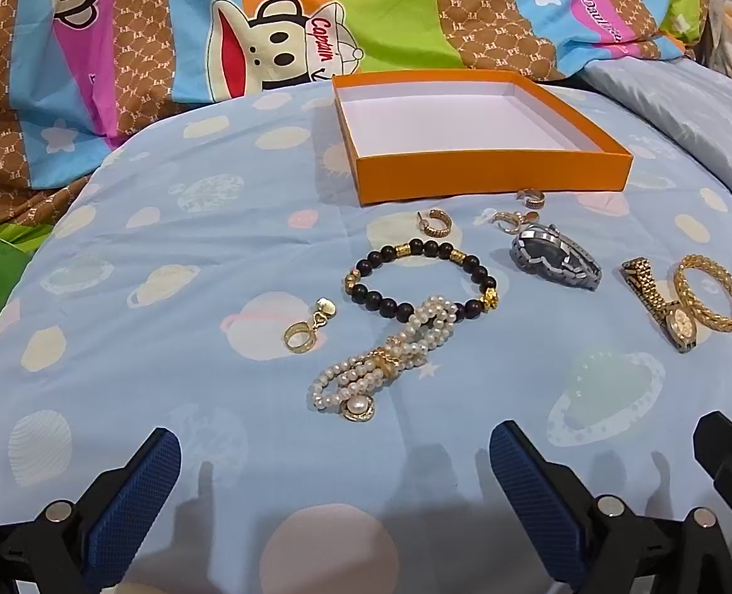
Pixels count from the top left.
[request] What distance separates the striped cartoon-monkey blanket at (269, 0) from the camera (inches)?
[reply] 16.3
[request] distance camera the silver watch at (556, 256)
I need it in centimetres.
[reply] 18.2
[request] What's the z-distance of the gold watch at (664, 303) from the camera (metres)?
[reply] 0.167
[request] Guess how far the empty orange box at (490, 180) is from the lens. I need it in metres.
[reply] 0.233
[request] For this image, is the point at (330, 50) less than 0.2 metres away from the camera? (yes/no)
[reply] No.
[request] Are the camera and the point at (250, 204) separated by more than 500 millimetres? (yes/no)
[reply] No.
